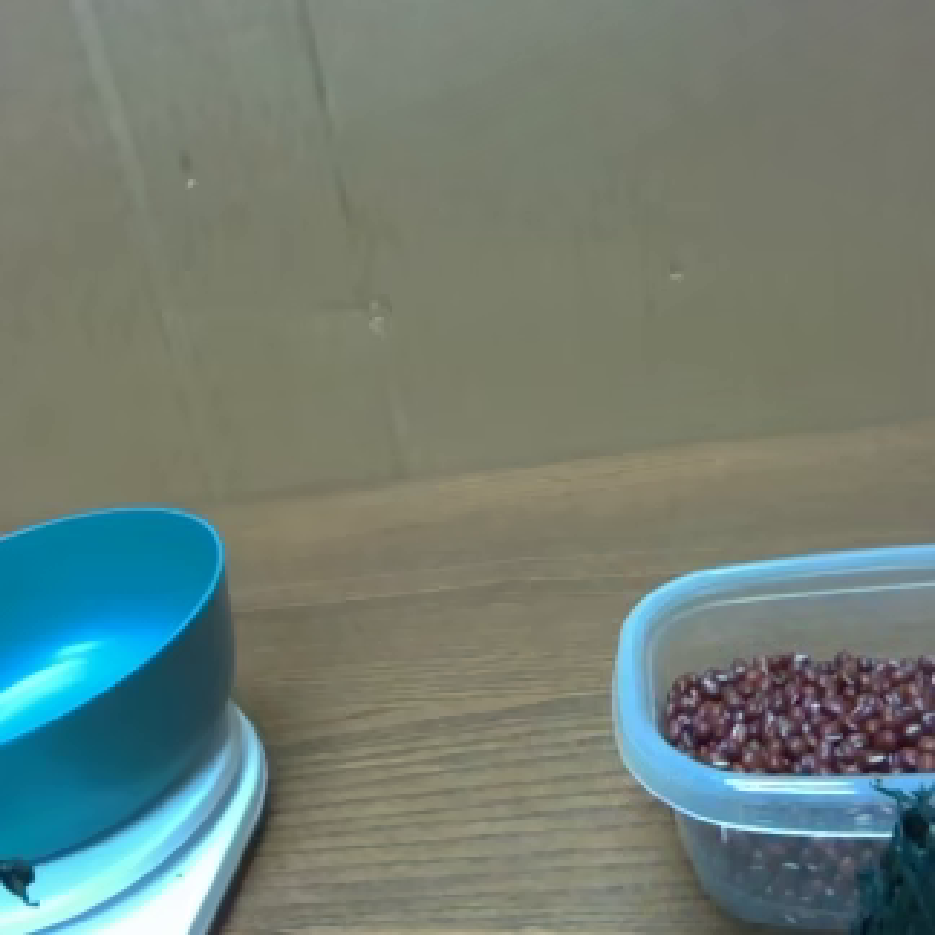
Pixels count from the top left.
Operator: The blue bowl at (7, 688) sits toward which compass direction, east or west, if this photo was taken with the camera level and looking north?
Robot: West
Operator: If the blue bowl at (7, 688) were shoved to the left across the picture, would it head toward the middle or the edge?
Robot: The edge
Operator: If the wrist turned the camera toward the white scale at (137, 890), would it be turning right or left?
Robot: Left
